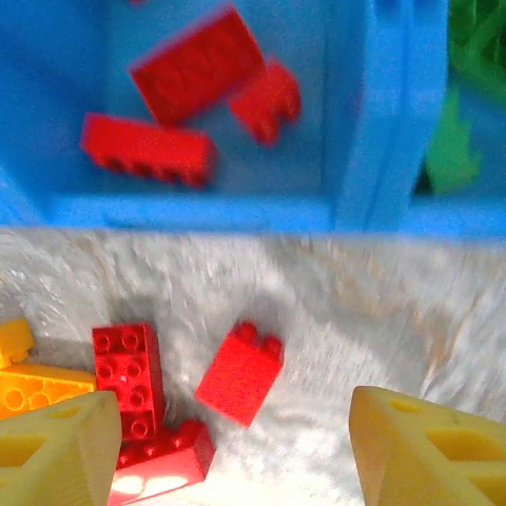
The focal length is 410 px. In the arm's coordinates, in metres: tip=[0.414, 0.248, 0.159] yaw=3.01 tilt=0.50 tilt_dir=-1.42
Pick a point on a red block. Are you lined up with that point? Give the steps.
Red block: pixel (242, 373)
Spot straight below the gripper: (272, 324)
Error right in the image ≈ -0.013 m
Error up in the image ≈ -0.020 m
Image right, in the arm's axes = (cos(yaw), sin(yaw)) = (cos(3.01), sin(3.01)) = (-0.991, 0.131)
Image up, in the arm's axes = (-sin(yaw), cos(yaw)) = (-0.131, -0.991)
Move = error right · image right + error up · image up = -0.013 · (-0.991, 0.131) + (-0.020) · (-0.131, -0.991) = (0.016, 0.018) m
Goal = tip + move = (0.414, 0.248) + (0.016, 0.018) = (0.430, 0.266) m
Distance to move = √(0.016² + 0.018²) = 0.024 m
Lined up (within 0.02 m)? 0.024 ≥ 0.02, so no
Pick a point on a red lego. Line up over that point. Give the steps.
Red lego: pixel (268, 102)
Spot straight below the gripper: (272, 324)
Error right in the image ≈ 0.003 m
Error up in the image ≈ 0.111 m
Image right, in the arm's axes = (cos(yaw), sin(yaw)) = (cos(3.01), sin(3.01)) = (-0.991, 0.131)
Image up, in the arm's axes = (-sin(yaw), cos(yaw)) = (-0.131, -0.991)
Move = error right · image right + error up · image up = 0.003 · (-0.991, 0.131) + 0.111 · (-0.131, -0.991) = (-0.018, -0.110) m
Goal = tip + move = (0.414, 0.248) + (-0.018, -0.110) = (0.396, 0.138) m
Distance to move = √((-0.018)² + (-0.110)²) = 0.111 m
Lined up before the move (within 0.02 m)? 0.111 ≥ 0.02, so no
